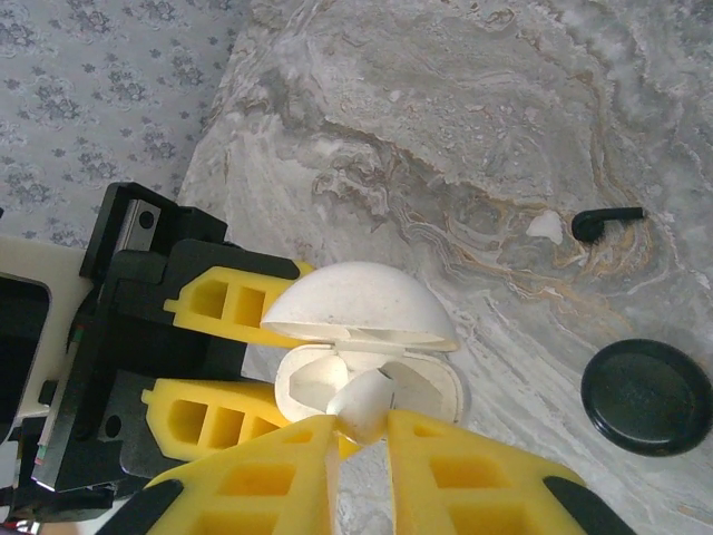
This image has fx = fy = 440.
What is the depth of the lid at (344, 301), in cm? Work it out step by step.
Real size ≈ 3.8 cm
Edge pixels: (280, 297), (445, 309)
Size in the image = √((445 - 280)² + (309 - 297)²) = 165 px
Distance from the camera = focal length · real size / size in the image = 440 · 3.8 / 165 = 10.1 cm
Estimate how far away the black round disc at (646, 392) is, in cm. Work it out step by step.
Real size ≈ 4.7 cm
Edge pixels: (646, 340), (646, 454)
Size in the image = 454 - 340 = 114 px
Distance from the camera = focal length · real size / size in the image = 440 · 4.7 / 114 = 18.1 cm
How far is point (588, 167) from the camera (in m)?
0.238
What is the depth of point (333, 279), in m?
0.097
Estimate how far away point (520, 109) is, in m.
0.275
